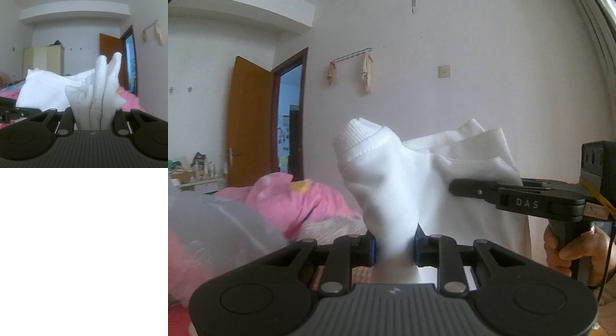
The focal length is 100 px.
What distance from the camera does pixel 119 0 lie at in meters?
1.66

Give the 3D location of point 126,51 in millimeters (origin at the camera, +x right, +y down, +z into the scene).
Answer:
(1042, -800, 2342)

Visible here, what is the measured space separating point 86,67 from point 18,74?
1759 millimetres

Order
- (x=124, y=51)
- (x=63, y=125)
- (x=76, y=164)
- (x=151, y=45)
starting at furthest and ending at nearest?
(x=124, y=51) > (x=151, y=45) > (x=63, y=125) > (x=76, y=164)

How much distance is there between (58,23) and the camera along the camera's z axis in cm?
262.5

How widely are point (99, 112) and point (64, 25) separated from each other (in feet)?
10.21

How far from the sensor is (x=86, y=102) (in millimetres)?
77

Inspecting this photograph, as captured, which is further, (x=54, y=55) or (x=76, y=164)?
(x=54, y=55)

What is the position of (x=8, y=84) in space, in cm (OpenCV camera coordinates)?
(-162.4, 2.9, 177.6)

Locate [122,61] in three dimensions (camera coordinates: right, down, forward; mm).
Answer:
(945, -541, 2378)

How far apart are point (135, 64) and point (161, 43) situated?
839mm

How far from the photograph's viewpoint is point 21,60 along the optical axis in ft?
7.59

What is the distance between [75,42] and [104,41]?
2.595 feet

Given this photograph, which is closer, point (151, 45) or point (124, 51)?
point (151, 45)

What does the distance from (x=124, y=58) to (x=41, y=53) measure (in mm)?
2052

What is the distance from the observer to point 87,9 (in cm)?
181.4

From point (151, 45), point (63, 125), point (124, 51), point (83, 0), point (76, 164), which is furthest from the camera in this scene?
point (124, 51)

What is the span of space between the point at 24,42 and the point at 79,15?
166.5 cm

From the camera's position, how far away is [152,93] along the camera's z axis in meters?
1.29

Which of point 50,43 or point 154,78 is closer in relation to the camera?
point 154,78

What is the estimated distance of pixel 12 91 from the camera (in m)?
0.81

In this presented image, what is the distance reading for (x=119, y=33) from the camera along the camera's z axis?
8.183ft

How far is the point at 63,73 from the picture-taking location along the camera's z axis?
101.09 inches
